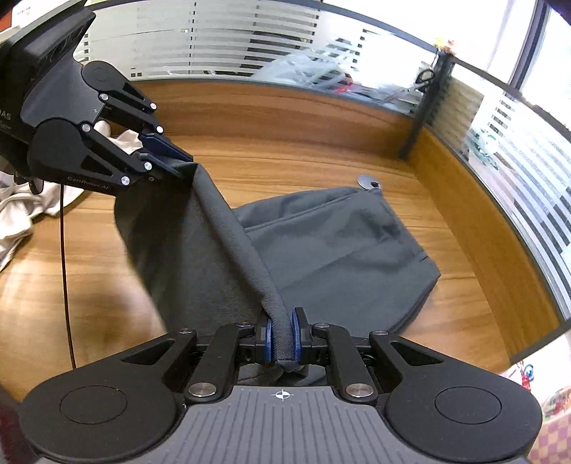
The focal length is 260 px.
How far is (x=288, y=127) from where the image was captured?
1.977 ft

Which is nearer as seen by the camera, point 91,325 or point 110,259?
point 91,325

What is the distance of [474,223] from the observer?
464 millimetres

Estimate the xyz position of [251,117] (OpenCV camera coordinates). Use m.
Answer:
(-0.068, -0.295, 0.569)

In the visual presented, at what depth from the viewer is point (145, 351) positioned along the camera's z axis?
2.76 inches

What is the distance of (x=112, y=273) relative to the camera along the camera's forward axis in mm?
340

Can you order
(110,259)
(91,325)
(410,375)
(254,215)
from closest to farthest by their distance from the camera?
(410,375), (91,325), (110,259), (254,215)

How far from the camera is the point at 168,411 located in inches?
1.81

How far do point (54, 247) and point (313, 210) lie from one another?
1.524 feet

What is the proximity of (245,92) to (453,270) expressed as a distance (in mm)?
586

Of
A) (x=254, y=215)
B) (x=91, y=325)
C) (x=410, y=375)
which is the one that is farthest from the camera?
(x=254, y=215)

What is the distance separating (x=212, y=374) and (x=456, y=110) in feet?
2.34

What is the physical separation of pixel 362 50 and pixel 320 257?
1.575ft

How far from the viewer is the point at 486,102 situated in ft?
1.28

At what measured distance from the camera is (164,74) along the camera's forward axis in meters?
0.45

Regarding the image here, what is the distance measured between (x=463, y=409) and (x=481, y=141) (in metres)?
0.62

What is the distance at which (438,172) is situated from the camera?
56.6 cm

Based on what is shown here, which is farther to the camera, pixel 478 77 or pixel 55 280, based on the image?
pixel 478 77

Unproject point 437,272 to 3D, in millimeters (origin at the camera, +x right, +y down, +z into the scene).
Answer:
(277, 46, 415)

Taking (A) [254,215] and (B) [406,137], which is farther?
(B) [406,137]

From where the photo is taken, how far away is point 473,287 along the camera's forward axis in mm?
450

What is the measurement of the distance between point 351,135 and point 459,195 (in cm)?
30.9

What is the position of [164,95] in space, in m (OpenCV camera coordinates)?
(-0.256, -0.332, 0.485)
